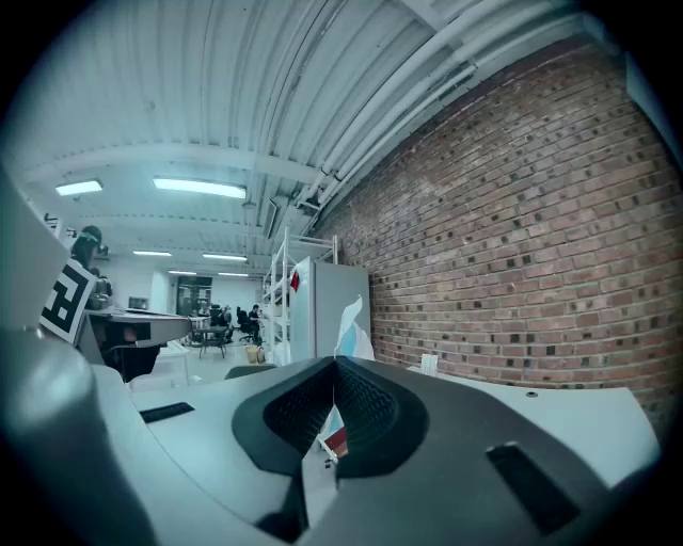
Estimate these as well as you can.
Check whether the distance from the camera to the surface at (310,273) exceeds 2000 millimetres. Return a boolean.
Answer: false
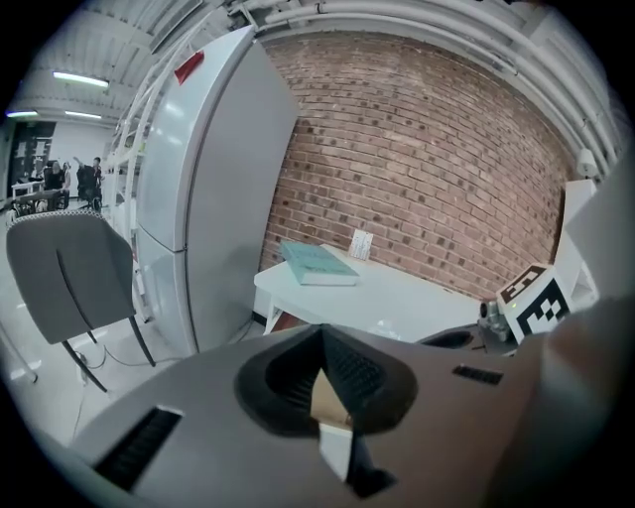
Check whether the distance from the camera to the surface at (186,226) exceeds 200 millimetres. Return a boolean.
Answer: true
